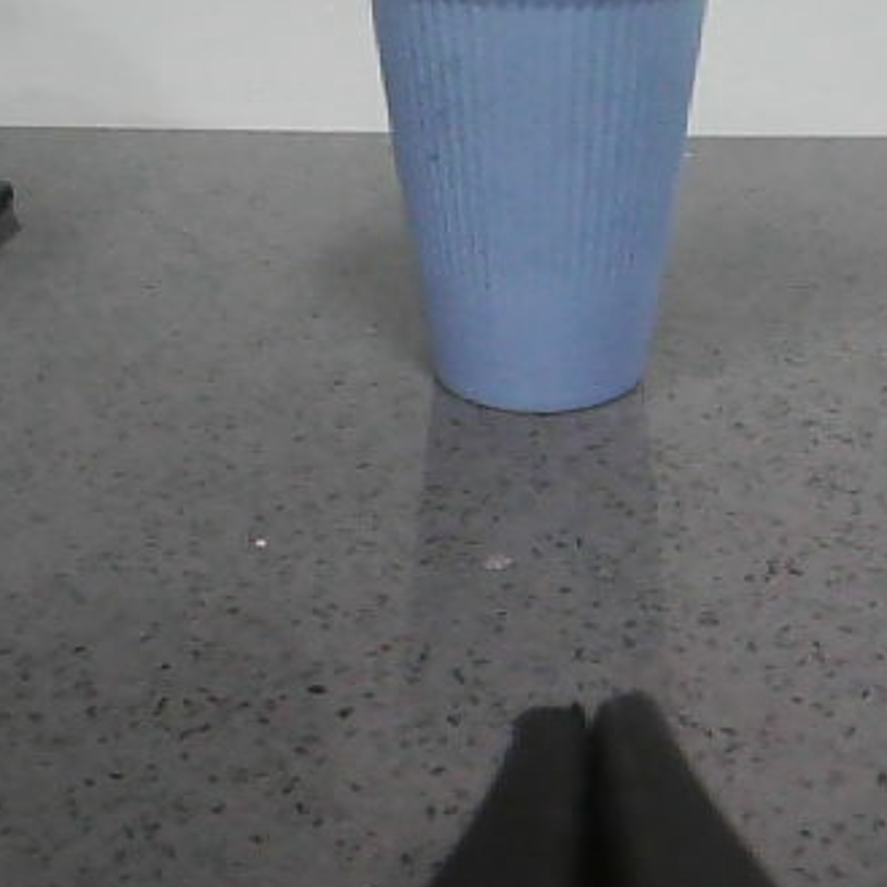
Tell me how far the end effector's fingertips are from the pale blue ribbed cup located at (x=532, y=160).
[A] 60.6 cm
[B] 19.8 cm
[C] 34.7 cm
[D] 11.4 cm
B
